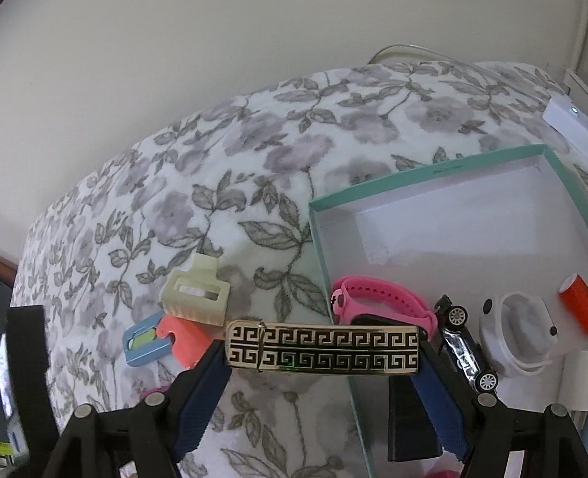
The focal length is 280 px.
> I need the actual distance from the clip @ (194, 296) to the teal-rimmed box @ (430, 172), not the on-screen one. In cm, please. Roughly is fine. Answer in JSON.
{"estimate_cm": 20}
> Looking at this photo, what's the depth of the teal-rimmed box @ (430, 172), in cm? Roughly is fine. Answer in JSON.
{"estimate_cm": 19}
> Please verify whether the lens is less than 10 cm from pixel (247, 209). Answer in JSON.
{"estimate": false}
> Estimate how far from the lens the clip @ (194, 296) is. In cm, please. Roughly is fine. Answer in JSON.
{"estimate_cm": 20}
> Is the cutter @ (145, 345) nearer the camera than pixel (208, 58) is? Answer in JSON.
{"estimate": true}
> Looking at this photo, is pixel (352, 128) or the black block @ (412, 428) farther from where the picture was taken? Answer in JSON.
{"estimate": "pixel (352, 128)"}
